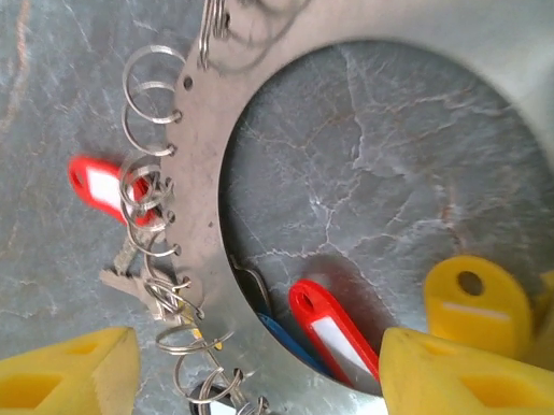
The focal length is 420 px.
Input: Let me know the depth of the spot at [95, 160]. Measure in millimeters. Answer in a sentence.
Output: The distance between the lens and the spot at [95, 160] is 170 millimeters.
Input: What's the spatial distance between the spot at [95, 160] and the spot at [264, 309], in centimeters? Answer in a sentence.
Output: The distance of the spot at [95, 160] from the spot at [264, 309] is about 9.4 centimeters.
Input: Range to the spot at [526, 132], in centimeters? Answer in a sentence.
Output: The camera sees the spot at [526, 132] at a depth of 8.3 centimeters.
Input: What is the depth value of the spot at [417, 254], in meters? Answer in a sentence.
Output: The depth of the spot at [417, 254] is 0.103 meters.
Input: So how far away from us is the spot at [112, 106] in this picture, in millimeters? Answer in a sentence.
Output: The camera sees the spot at [112, 106] at a depth of 157 millimeters.
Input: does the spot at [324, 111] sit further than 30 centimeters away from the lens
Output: no
